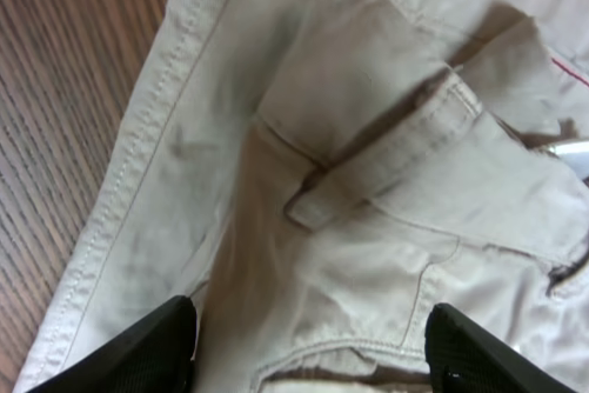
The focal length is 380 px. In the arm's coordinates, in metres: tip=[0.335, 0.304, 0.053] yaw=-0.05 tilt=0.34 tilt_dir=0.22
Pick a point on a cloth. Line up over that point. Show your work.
Cloth: pixel (240, 27)
Where the gripper would land: (261, 217)
Error right in the image ≈ -0.004 m
Error up in the image ≈ 0.068 m
Image right, in the arm's axes = (cos(yaw), sin(yaw)) = (cos(-0.05), sin(-0.05)) = (0.999, -0.050)
Image up, in the arm's axes = (-sin(yaw), cos(yaw)) = (0.050, 0.999)
Move = error right × image right + error up × image up = -0.004 × (0.999, -0.050) + 0.068 × (0.050, 0.999) = (-0.001, 0.068) m
Goal = tip + move = (0.335, 0.304) + (-0.001, 0.068) = (0.334, 0.372) m
Distance to move = √((-0.001)² + 0.068²) = 0.068 m
Lined up to begin with (within 0.02 m)? 0.068 ≥ 0.02, so no
